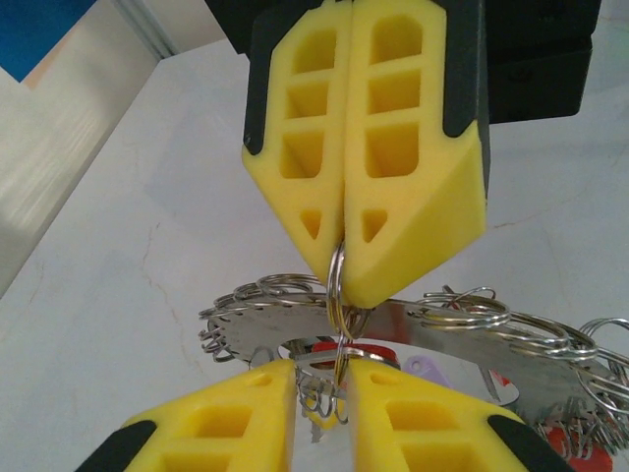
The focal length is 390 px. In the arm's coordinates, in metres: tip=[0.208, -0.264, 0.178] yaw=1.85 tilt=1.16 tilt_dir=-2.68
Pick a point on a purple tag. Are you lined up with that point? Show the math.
Purple tag: pixel (425, 366)
Spot straight below the gripper: (440, 467)
Gap right in the picture ≈ 0.001 m
Gap up in the picture ≈ 0.056 m
Picture right, in the arm's axes = (cos(yaw), sin(yaw)) = (cos(1.85), sin(1.85)) = (-0.276, 0.961)
Picture up, in the arm's axes = (-sin(yaw), cos(yaw)) = (-0.961, -0.276)
Move = gap right · picture right + gap up · picture up = 0.001 · (-0.276, 0.961) + 0.056 · (-0.961, -0.276) = (-0.054, -0.014) m
Target = tip + move = (0.208, -0.264) + (-0.054, -0.014) = (0.154, -0.278) m
Length of the move = √((-0.054)² + (-0.014)²) = 0.056 m
Lined up (within 0.02 m)? 0.056 ≥ 0.02, so no
